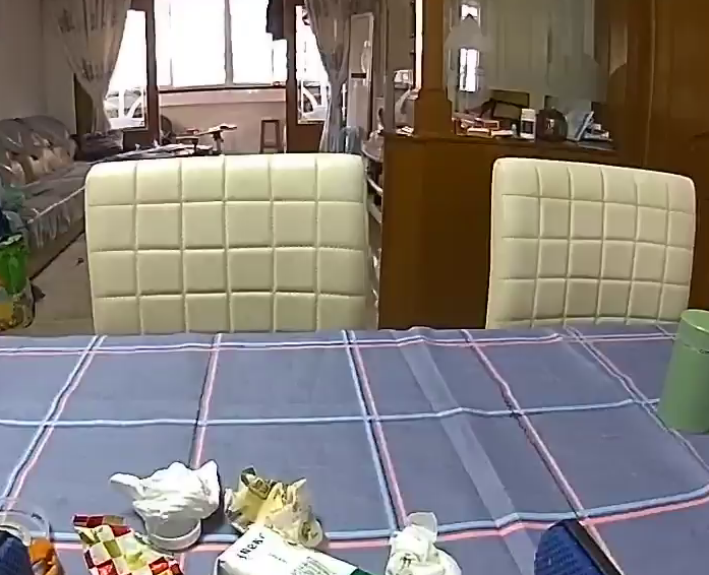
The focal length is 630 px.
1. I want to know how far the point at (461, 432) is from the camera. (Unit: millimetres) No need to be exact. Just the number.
560
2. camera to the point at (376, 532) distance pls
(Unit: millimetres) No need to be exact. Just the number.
427
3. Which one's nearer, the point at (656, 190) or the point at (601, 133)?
point at (656, 190)
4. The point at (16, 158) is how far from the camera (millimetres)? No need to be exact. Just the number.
4236
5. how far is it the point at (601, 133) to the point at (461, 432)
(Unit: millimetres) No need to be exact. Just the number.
2004
